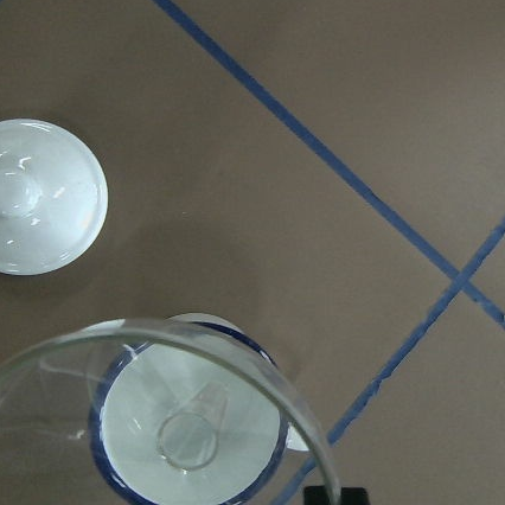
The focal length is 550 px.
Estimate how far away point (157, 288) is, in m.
0.407
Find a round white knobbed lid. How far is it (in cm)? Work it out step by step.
Location: (24, 185)
Opposite edges: (23, 119), (23, 274)
Size in pixels = 274 - 119 = 155 px
Actual size ~ 10.8 cm
Distance from the camera = focal length * actual size / size in pixels = 550 * 10.8 / 155 = 38.3 cm
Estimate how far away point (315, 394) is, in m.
0.424
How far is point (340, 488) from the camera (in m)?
0.187
